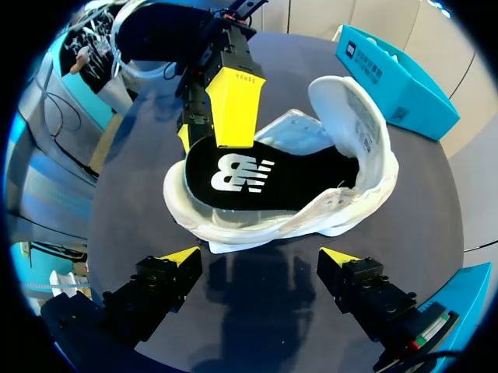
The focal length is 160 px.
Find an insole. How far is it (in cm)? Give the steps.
Position in the image: (260, 176)
Edges: (268, 209), (273, 148)
Apparent span = sqrt((273 - 268)**2 + (209 - 148)**2) = 61 px
Actual span ~ 5.5 cm
Depth = focal length * actual span / apparent span = 160 * 5.5 / 61 = 14.4 cm
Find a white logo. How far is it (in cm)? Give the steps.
Position in the image: (237, 167)
Edges: (238, 190), (246, 156)
Apparent span = sqrt((246 - 238)**2 + (190 - 156)**2) = 35 px
Actual span ~ 2.8 cm
Depth = focal length * actual span / apparent span = 160 * 2.8 / 35 = 12.8 cm
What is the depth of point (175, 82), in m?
0.33
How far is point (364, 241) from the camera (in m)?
0.19
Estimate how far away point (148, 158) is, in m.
0.24
